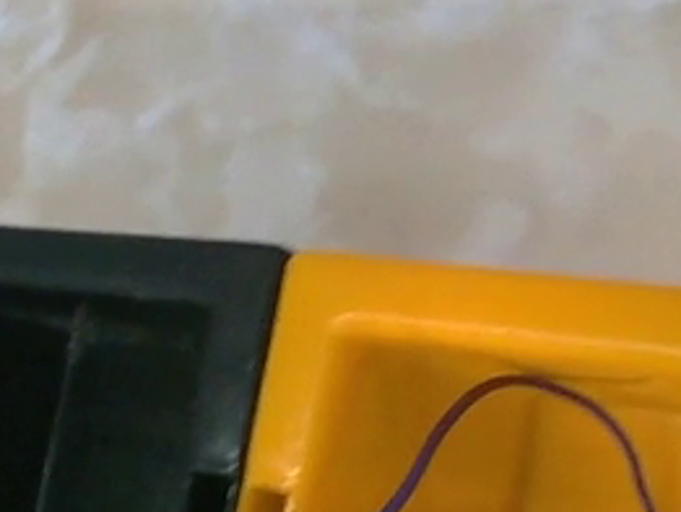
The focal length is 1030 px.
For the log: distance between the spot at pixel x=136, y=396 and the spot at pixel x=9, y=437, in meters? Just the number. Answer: 0.029
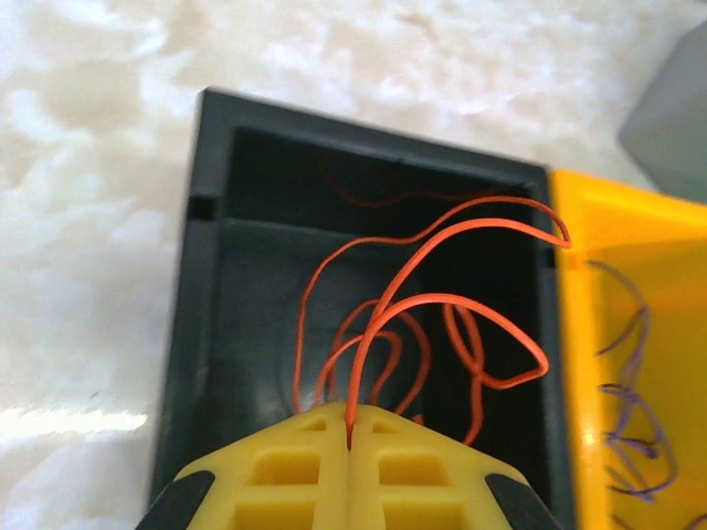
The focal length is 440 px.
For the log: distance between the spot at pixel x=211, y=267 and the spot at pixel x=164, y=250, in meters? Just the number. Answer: 0.084
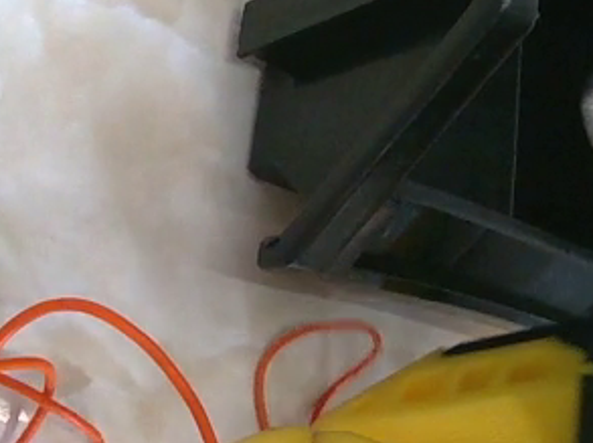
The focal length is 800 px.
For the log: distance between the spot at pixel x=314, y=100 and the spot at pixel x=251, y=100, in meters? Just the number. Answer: 0.027
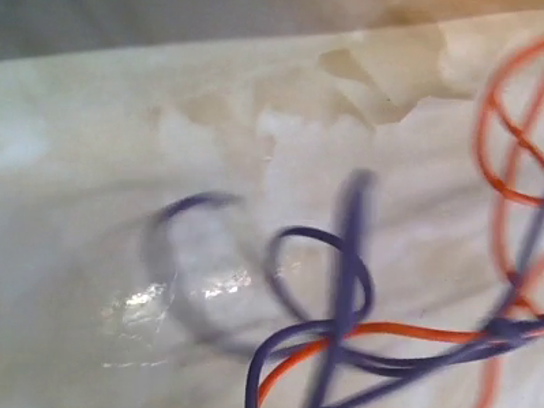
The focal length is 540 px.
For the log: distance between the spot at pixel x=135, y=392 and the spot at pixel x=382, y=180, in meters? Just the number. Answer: 0.072
